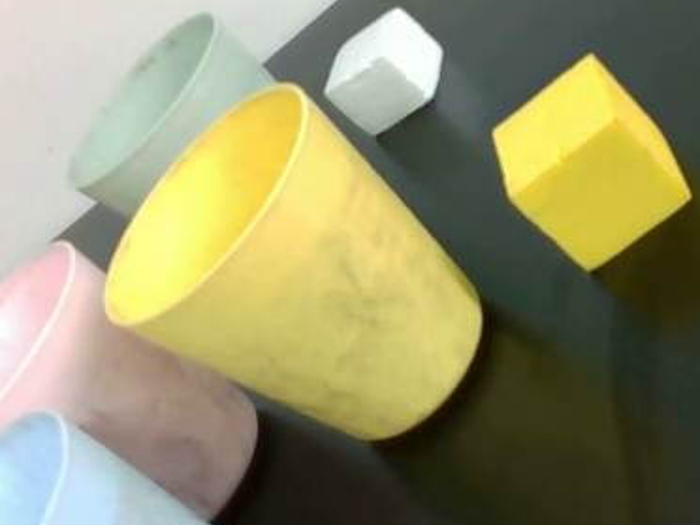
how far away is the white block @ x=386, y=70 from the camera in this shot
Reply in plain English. Around 0.445 meters.
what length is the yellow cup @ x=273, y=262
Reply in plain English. close to 0.103 meters
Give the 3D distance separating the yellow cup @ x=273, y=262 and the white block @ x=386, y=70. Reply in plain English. roughly 0.187 meters
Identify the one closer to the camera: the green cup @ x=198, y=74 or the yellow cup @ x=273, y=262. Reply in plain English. The nearer one is the yellow cup.
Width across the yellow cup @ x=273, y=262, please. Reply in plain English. That'd be about 0.067 meters.
